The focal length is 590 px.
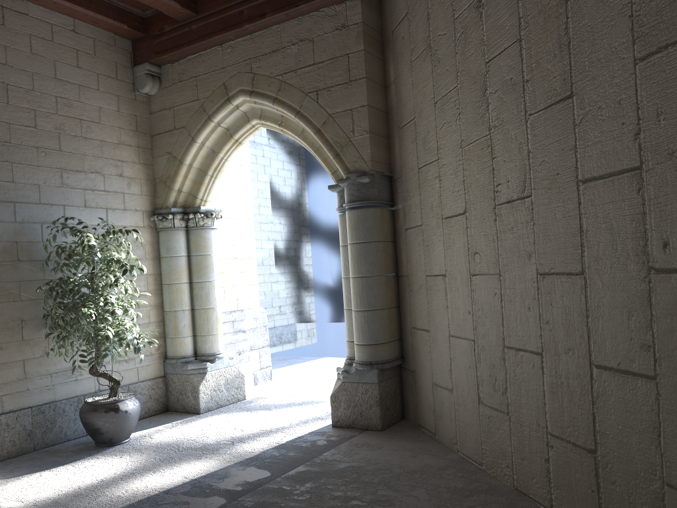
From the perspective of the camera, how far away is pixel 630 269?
1.96 m

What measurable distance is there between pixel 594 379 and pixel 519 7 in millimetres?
1570

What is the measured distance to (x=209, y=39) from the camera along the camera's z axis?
4.48 metres

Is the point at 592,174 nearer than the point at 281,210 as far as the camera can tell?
Yes

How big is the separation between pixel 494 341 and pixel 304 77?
242 centimetres

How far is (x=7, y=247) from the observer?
396 centimetres

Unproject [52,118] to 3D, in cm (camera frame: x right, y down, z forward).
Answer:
(-209, -119, 429)

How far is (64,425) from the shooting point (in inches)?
166

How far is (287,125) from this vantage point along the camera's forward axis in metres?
4.49

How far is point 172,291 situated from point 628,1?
400cm

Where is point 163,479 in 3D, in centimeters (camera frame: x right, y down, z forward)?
(-98, 111, 327)

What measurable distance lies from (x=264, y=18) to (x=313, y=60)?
0.47 metres

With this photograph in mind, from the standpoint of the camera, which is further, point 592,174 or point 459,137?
point 459,137

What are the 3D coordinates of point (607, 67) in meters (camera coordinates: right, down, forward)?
(0.92, -0.73, 2.00)

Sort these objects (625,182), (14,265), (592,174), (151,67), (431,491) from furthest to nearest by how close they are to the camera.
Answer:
(151,67) → (14,265) → (431,491) → (592,174) → (625,182)

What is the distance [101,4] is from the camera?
4480 mm

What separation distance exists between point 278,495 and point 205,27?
3.48 metres

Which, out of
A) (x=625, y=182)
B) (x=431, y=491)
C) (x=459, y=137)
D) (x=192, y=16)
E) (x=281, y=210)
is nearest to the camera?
(x=625, y=182)

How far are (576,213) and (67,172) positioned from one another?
3676 millimetres

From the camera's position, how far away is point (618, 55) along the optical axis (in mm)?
1944

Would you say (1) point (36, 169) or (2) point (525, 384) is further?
(1) point (36, 169)

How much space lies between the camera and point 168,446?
3.93 m

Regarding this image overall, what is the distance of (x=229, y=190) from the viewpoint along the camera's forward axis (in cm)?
587
